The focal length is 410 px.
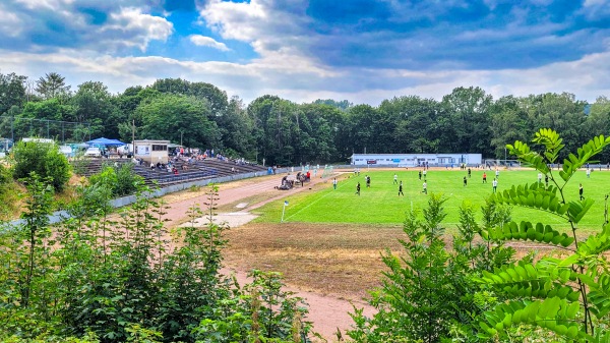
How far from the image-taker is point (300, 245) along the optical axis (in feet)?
80.3

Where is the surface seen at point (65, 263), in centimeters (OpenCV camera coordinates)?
(-503, 192, 869)

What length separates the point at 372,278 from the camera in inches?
723

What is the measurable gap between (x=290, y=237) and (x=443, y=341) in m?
21.4

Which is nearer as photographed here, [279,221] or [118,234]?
[118,234]

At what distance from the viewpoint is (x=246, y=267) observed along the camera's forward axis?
66.8 feet

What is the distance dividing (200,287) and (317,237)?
18462 mm

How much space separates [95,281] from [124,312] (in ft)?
2.77

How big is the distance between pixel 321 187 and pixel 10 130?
38737 millimetres

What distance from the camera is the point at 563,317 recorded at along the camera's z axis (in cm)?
305

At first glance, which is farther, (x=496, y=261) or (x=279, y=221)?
(x=279, y=221)

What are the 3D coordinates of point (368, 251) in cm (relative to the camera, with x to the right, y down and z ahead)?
(348, 440, 2267)

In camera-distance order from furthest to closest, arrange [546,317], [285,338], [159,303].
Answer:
[159,303], [285,338], [546,317]

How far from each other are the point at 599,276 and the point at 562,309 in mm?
696

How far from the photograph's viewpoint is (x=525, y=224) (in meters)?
3.73

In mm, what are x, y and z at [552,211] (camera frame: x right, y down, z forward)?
(2185, 350, 3650)

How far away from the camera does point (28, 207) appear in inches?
339

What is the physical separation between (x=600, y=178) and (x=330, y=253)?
5500 centimetres

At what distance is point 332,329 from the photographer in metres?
13.5

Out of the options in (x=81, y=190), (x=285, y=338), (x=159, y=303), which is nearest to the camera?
(x=285, y=338)

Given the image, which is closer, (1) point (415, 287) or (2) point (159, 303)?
(1) point (415, 287)

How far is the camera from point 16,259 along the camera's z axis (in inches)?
345

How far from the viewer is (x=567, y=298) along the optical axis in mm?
3350
